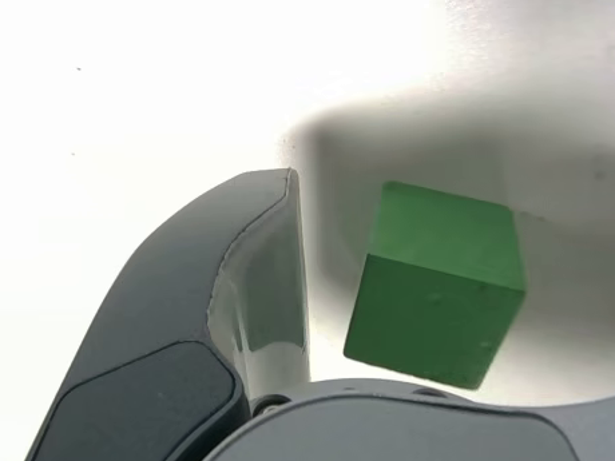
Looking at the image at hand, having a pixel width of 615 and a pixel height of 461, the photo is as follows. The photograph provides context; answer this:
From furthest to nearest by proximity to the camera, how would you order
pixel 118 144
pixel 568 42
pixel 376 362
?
pixel 118 144 > pixel 376 362 > pixel 568 42

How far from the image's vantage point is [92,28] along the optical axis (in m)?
0.155

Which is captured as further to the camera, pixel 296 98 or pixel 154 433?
pixel 296 98

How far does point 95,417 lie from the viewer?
0.217ft

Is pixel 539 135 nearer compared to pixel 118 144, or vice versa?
pixel 539 135

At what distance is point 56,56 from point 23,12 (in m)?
0.016

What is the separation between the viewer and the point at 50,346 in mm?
257

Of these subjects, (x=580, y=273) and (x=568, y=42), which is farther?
(x=580, y=273)

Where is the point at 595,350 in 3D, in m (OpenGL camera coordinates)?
(0.100, -0.042, -0.184)

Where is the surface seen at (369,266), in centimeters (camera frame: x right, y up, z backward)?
(1.6, -0.9, -13.4)

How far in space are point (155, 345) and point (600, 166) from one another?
0.429 ft

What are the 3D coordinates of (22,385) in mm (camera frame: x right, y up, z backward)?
(-159, -86, -285)

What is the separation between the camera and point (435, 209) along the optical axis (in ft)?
0.502

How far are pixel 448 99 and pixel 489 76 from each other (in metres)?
0.012

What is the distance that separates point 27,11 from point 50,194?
69 mm

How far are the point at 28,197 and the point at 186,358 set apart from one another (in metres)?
0.162

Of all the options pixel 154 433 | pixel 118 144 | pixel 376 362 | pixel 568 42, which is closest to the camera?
pixel 154 433

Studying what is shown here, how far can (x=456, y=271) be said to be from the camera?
131mm

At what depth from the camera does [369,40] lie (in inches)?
5.53

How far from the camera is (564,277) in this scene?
0.170 m

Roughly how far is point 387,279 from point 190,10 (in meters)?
0.093

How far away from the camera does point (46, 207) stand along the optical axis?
0.665 ft

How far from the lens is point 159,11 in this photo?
148 millimetres
